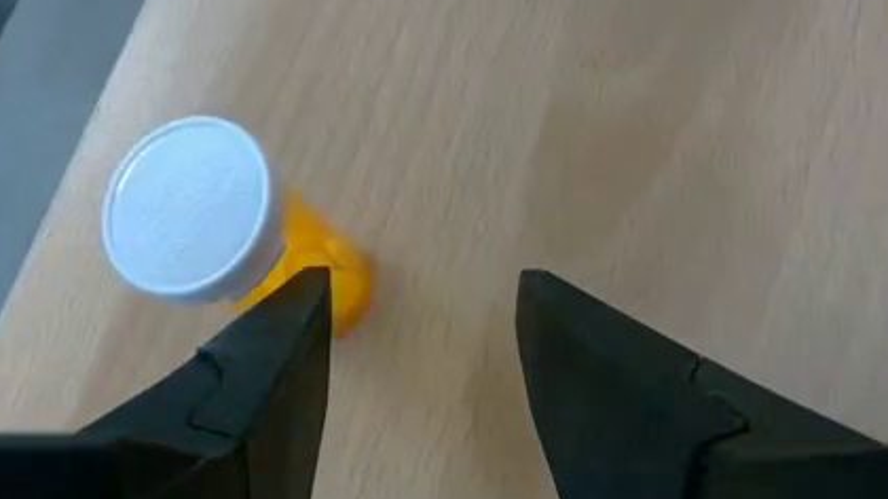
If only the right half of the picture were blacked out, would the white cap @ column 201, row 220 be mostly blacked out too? No
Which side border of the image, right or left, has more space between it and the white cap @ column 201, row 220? Right
